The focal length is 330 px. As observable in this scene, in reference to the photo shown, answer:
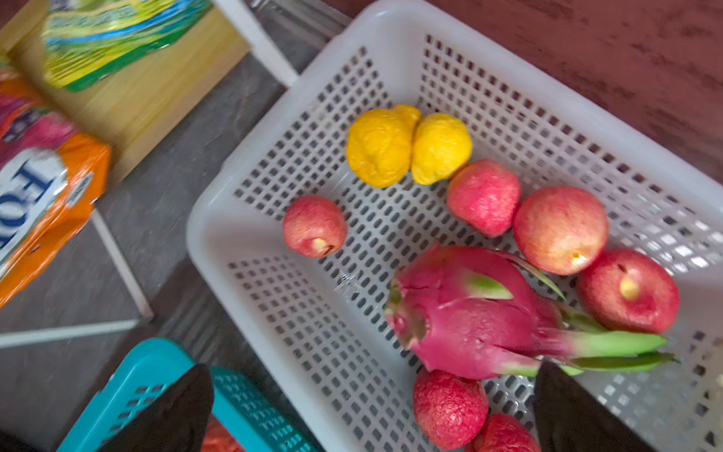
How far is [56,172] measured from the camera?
0.202 m

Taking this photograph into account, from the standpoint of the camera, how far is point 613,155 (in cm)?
21.2

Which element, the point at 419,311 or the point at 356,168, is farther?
the point at 356,168

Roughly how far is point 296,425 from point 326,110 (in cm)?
27.4

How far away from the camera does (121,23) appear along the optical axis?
8.28 inches

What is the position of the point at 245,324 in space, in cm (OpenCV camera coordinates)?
(-8.1, 6.3, 23.9)

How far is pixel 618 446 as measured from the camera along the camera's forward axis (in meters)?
0.066

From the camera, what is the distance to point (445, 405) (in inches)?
9.55

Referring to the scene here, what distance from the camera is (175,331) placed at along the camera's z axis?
0.373 meters

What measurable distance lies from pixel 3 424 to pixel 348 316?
429 mm

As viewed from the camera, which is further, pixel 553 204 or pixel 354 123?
pixel 354 123

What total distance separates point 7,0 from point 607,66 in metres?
0.546

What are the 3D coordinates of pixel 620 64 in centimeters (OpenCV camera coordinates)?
(19.1, -11.2, 23.0)

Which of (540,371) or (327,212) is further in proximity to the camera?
(327,212)

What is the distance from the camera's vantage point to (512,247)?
0.300 metres

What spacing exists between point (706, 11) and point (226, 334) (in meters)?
0.437

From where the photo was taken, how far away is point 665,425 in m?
0.205
